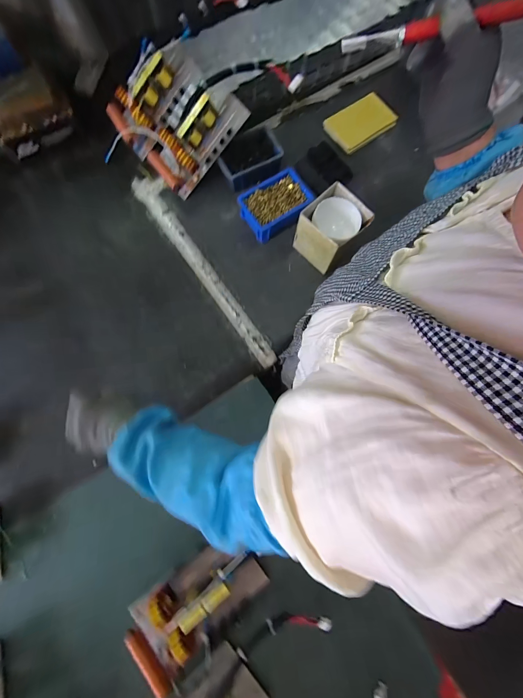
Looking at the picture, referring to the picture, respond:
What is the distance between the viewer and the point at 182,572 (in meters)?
0.467

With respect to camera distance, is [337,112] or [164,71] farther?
[337,112]

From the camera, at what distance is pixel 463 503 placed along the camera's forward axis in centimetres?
10.6

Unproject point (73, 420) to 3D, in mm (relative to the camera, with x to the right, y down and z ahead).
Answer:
(-286, 109, 398)

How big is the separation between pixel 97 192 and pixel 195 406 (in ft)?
1.852

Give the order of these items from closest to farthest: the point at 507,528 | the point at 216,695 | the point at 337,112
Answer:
the point at 507,528 < the point at 216,695 < the point at 337,112

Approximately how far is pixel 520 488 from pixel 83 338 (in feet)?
2.080

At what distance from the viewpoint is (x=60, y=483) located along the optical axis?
1.646 ft

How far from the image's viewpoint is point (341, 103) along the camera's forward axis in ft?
2.284

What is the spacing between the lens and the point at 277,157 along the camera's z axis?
22.90 inches

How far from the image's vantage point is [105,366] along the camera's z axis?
53.4cm

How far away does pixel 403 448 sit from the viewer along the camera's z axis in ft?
0.402

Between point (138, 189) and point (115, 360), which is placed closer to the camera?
point (115, 360)

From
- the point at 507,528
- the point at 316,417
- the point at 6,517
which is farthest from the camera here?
the point at 6,517

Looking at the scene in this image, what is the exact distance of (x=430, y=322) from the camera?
15.0 centimetres

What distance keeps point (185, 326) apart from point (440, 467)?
531 millimetres

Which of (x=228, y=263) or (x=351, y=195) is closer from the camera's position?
(x=351, y=195)

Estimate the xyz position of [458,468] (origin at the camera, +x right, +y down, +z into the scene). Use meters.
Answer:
(0.080, 0.049, 0.107)

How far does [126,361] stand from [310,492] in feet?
1.614

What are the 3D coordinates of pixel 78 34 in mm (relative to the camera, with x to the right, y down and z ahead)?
(-440, -756, 627)

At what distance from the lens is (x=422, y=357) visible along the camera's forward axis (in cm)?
14.7

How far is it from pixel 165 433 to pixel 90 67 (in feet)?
3.306

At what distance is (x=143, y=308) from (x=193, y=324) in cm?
11.4
